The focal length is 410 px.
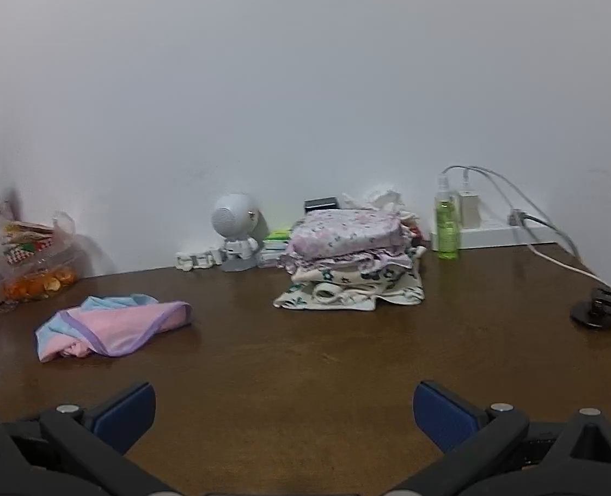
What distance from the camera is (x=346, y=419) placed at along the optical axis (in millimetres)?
289

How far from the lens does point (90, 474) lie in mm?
57

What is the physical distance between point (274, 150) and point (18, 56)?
0.728 meters

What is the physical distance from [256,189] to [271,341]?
36.6cm

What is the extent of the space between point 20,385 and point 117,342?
0.484ft

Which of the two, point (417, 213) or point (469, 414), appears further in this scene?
point (417, 213)

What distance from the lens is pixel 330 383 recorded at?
1.111 feet

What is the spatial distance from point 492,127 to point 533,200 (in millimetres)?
142

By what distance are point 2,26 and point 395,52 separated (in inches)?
38.26

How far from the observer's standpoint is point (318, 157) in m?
0.687

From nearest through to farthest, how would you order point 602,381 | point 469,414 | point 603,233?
point 469,414 → point 602,381 → point 603,233

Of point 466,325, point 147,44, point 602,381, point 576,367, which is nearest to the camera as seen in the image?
point 602,381

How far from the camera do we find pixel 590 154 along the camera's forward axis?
571 mm

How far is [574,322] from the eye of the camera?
0.351 metres

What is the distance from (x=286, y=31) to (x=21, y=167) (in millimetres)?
724

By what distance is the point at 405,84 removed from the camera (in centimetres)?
61.8

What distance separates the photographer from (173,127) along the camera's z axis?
2.373 feet

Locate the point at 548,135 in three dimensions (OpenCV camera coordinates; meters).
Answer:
(0.412, -0.199, 0.584)

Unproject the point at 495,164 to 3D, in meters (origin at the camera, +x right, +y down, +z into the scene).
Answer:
(0.317, -0.146, 0.619)

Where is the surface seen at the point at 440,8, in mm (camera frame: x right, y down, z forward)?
(226, -403, 565)

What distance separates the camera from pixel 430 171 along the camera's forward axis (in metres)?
0.651

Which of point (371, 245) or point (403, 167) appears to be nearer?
point (371, 245)

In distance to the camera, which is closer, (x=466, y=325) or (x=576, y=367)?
(x=576, y=367)
